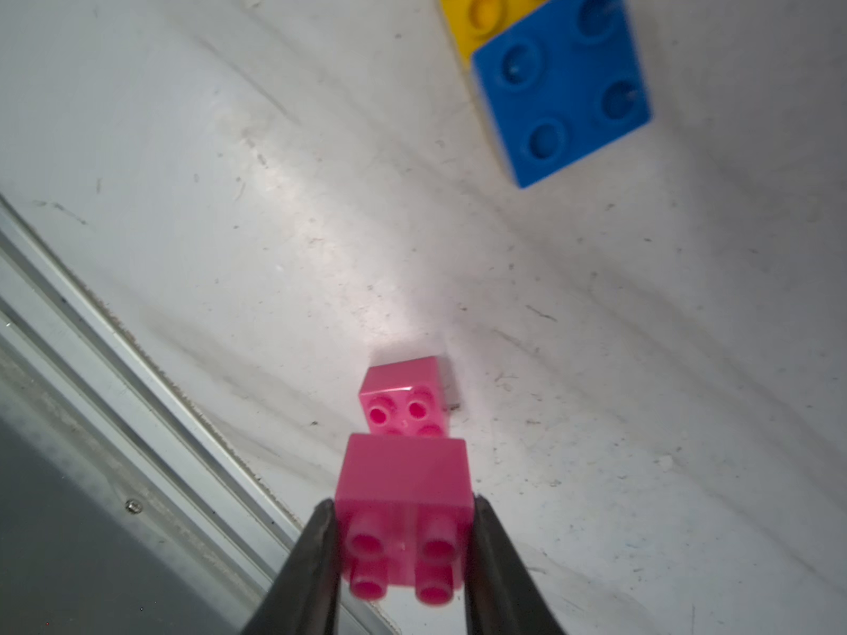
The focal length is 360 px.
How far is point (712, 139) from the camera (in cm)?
11.3
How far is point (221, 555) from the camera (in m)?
0.219
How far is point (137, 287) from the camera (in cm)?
15.6
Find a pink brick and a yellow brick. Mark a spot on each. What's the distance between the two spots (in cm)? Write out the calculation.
Pink brick: pixel (405, 497), depth ≈ 7.8 cm
Yellow brick: pixel (476, 29), depth ≈ 9.0 cm
Offset in the image plane ≈ 10.6 cm
Depth offset = 9.0 - 7.8 = 1.2 cm
Total distance = sqrt(offset in the image plane^2 + depth offset^2) = sqrt(10.6^2 + 1.2^2) = 10.7 cm
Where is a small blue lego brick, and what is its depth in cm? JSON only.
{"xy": [557, 71], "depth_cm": 7.9}
